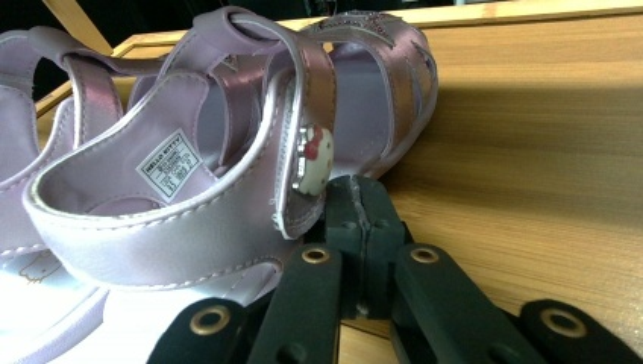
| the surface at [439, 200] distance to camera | 12 centimetres. |
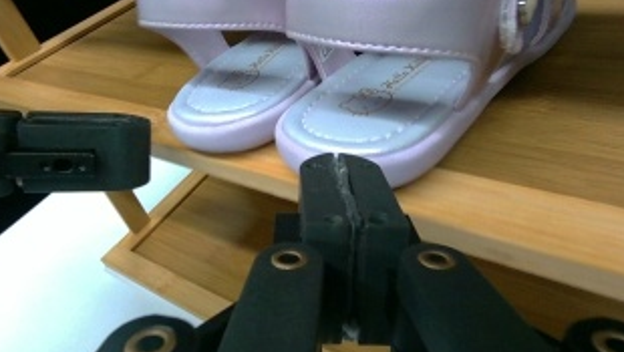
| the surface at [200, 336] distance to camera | 6 centimetres. |
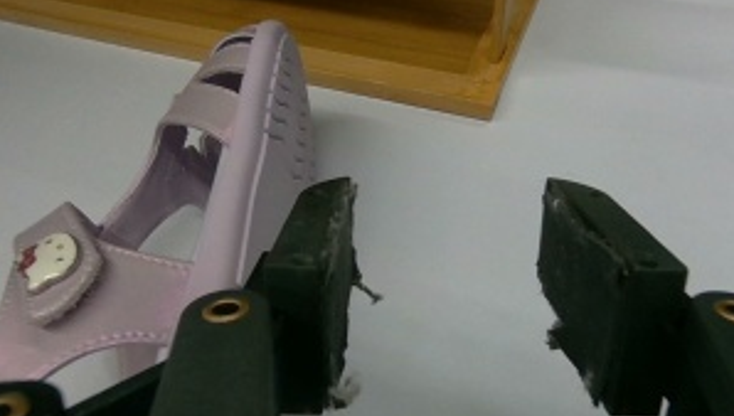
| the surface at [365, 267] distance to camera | 20 centimetres. |
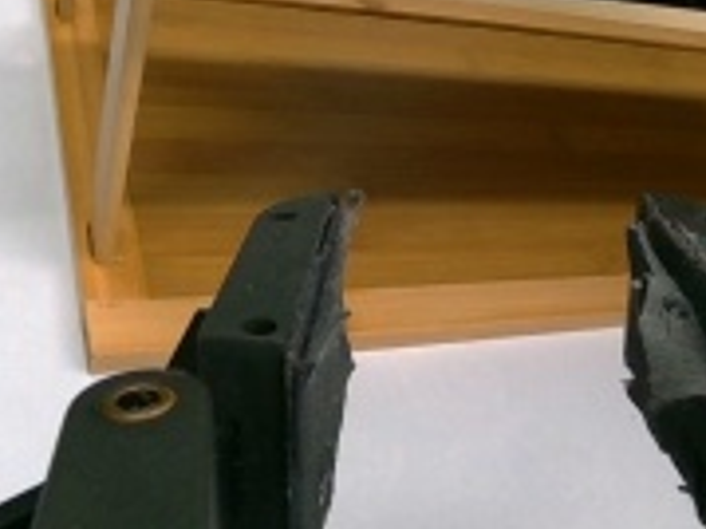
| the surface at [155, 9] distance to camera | 39 centimetres. |
